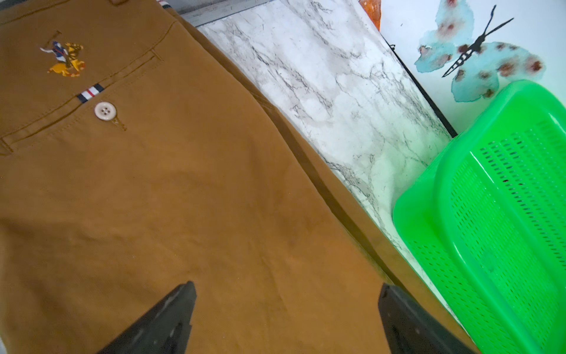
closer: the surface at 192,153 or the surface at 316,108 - The surface at 192,153.
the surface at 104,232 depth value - 0.145 m.
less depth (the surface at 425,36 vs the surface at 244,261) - The surface at 244,261.
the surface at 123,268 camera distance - 0.143 m.
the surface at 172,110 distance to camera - 0.179 m.
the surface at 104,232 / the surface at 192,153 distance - 0.082 m.
